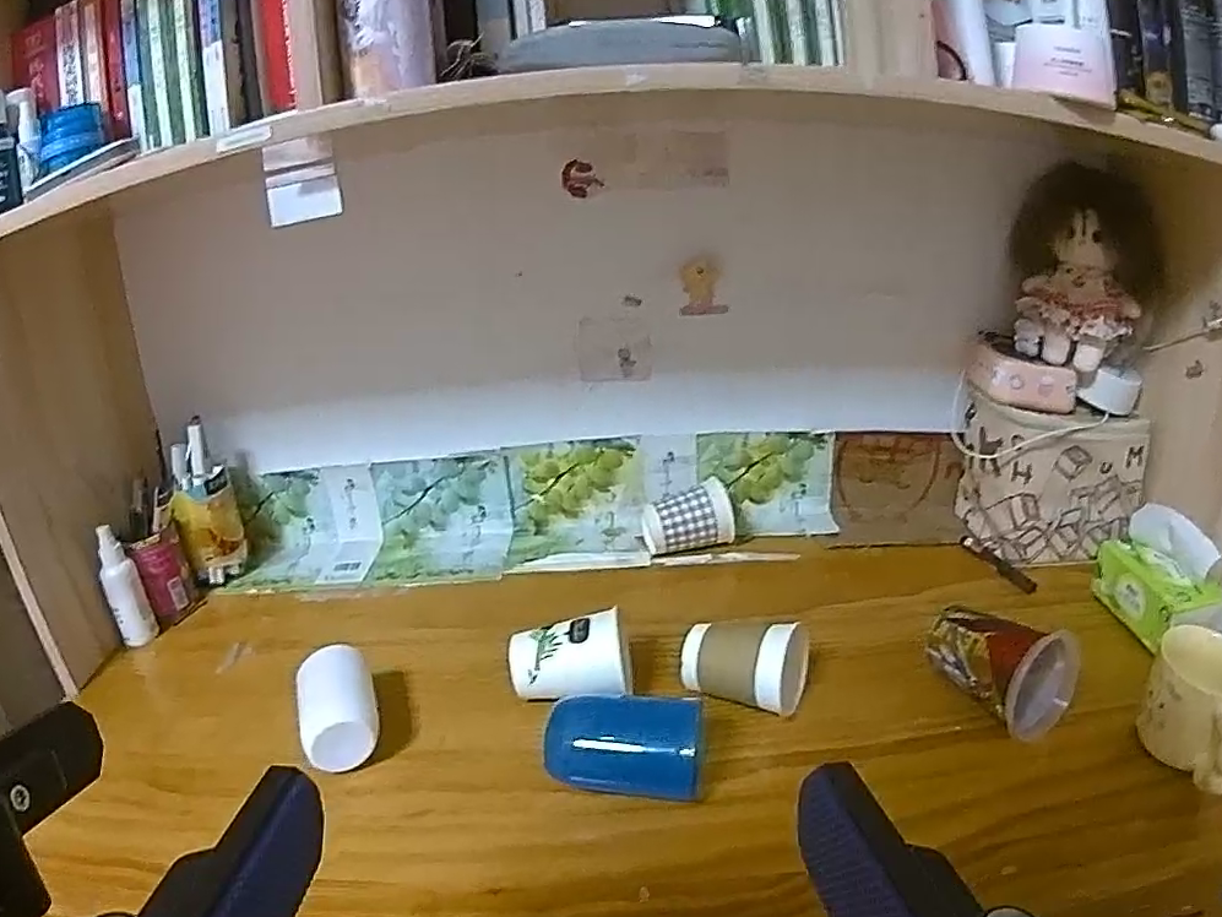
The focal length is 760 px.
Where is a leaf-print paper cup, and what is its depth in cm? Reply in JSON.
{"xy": [575, 656], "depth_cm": 56.4}
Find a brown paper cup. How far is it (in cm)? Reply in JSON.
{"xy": [745, 661], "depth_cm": 53.4}
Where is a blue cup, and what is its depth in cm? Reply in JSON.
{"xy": [602, 744], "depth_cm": 47.8}
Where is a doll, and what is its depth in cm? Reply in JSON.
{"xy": [1086, 235], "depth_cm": 56.4}
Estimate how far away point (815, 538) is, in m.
0.789
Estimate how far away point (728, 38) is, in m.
0.400
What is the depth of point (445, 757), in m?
0.550
